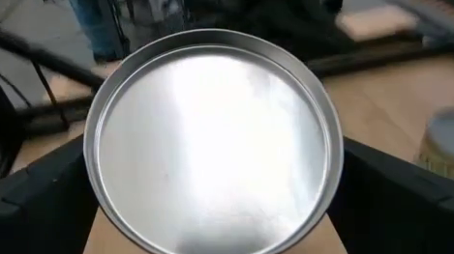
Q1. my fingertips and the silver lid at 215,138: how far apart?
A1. 2.0 cm

